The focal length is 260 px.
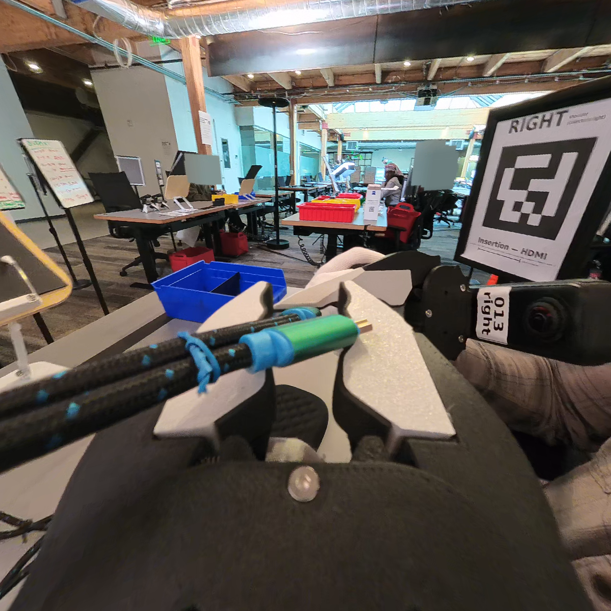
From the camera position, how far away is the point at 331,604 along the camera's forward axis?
3.6cm

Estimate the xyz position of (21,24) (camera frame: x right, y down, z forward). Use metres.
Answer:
(-4.411, -4.362, 3.986)

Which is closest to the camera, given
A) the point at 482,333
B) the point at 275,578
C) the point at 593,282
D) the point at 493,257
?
the point at 275,578

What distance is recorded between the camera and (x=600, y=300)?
12.6 cm

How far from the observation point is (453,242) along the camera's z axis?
4.378 m

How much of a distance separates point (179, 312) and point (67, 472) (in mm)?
397

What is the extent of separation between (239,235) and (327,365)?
11.044ft

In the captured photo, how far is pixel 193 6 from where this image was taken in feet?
10.793

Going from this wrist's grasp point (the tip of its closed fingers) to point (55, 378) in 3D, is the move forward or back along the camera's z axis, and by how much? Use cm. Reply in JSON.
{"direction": "back", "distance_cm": 9.5}

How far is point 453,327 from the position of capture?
19.9cm

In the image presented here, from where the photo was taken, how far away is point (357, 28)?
10.514 ft

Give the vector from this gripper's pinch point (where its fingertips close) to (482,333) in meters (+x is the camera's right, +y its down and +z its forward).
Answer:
(0.133, 0.032, 0.051)

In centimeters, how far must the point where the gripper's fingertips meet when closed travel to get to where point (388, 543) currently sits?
11.3

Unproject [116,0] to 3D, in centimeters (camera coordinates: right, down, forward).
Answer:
(-210.0, -340.1, 285.5)

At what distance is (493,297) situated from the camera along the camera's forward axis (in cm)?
18.5

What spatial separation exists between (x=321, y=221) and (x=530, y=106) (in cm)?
149.6

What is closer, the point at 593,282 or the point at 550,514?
the point at 550,514

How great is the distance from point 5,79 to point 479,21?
804.5cm

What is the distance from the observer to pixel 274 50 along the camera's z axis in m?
3.542

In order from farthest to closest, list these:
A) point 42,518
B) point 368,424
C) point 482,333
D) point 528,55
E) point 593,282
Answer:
point 528,55, point 42,518, point 482,333, point 593,282, point 368,424

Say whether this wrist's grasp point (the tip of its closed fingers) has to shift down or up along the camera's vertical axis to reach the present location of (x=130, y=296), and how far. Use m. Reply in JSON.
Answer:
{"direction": "up", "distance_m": 0.082}

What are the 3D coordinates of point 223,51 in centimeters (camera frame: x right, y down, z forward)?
(-120.1, -370.9, 374.1)

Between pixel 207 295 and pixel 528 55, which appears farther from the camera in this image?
pixel 528 55

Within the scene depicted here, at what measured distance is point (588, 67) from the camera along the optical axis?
15.012 feet

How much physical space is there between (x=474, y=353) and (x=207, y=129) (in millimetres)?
5110

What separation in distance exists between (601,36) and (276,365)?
16.559 ft

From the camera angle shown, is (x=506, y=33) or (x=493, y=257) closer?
(x=493, y=257)
